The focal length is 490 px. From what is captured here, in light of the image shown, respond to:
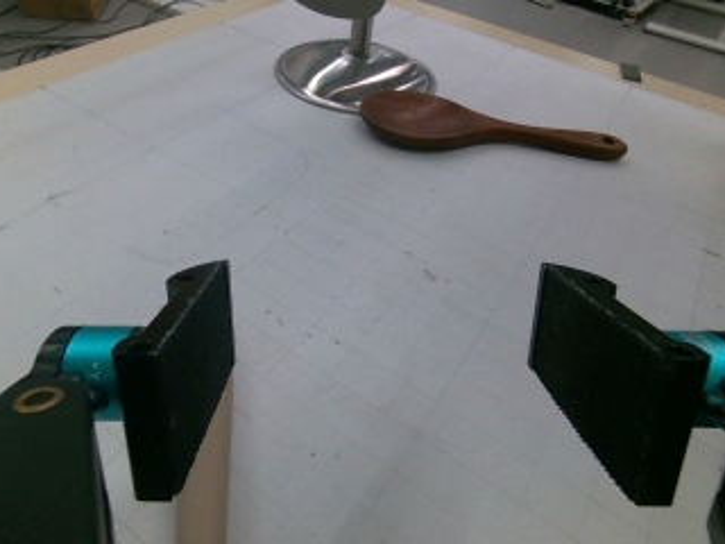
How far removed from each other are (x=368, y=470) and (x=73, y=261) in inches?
7.47

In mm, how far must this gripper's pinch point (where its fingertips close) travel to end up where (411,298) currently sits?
161

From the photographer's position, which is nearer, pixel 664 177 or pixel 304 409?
pixel 304 409

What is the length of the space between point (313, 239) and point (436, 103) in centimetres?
18.5

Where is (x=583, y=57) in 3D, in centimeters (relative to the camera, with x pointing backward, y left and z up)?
(-58.6, -25.7, 25.0)

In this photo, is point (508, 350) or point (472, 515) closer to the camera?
point (472, 515)

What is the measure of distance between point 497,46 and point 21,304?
52.5 centimetres

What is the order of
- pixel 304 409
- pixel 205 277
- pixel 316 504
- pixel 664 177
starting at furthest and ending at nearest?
pixel 664 177 > pixel 304 409 > pixel 316 504 > pixel 205 277

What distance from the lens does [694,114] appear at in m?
0.496

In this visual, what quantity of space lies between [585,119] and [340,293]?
0.323 m

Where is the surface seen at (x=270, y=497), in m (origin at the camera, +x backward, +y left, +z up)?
(-0.190, 0.036, -0.088)

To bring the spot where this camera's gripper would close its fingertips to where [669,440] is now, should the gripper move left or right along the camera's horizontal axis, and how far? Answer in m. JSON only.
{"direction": "right", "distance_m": 0.042}

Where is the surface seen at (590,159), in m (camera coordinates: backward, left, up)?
(-0.405, -0.182, 0.090)

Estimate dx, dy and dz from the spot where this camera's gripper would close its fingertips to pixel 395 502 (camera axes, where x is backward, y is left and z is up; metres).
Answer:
(-0.083, -0.010, -0.084)

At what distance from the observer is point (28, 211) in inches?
10.99

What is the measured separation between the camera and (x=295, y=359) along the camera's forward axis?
0.236 m

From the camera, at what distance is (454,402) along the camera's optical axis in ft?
0.761

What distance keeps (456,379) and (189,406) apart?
180mm

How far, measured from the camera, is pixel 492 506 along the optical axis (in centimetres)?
20.1

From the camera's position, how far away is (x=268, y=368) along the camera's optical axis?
230mm

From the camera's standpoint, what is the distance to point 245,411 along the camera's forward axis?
0.701 feet

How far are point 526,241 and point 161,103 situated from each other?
0.295 metres

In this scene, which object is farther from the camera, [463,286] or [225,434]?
[463,286]

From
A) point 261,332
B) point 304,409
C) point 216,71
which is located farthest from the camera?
point 216,71

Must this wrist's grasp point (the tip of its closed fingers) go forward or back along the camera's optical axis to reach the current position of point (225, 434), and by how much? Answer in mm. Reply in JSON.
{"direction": "forward", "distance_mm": 79}

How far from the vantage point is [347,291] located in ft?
0.887

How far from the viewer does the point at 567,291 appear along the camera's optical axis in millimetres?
96
